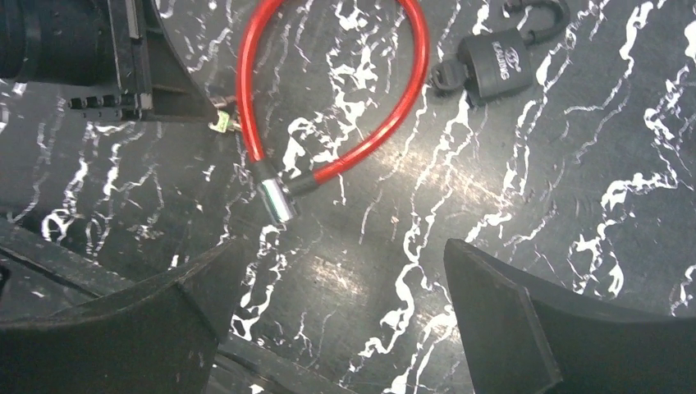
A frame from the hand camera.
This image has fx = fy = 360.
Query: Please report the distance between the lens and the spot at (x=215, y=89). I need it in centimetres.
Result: ~34.4cm
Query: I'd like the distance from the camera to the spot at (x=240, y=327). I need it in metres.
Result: ~0.340m
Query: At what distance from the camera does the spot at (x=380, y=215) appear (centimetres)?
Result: ~32.9cm
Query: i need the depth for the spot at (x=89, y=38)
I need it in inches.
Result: ~8.1in
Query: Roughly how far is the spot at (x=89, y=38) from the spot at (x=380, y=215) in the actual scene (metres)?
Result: ~0.243m
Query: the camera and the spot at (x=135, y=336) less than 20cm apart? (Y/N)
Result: Y
